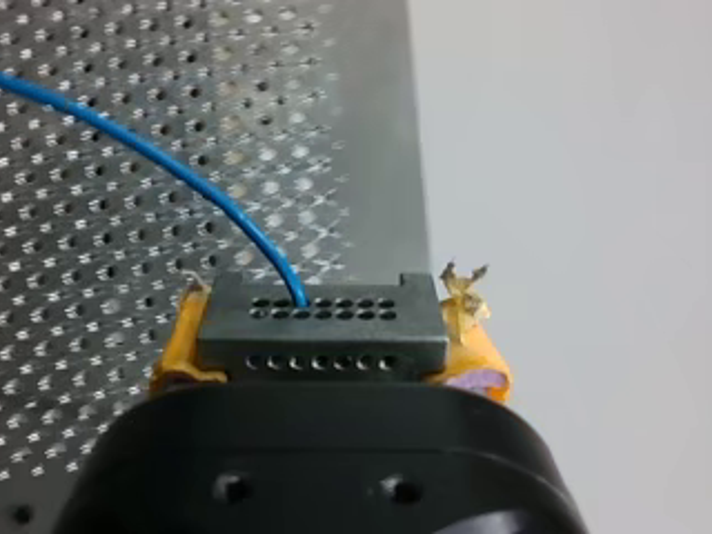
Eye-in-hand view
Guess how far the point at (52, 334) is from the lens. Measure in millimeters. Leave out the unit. 382
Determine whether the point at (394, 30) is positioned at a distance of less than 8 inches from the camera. No
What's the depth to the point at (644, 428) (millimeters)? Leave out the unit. 425
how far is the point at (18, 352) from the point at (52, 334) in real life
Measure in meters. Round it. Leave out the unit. 0.02
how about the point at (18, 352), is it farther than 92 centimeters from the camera No
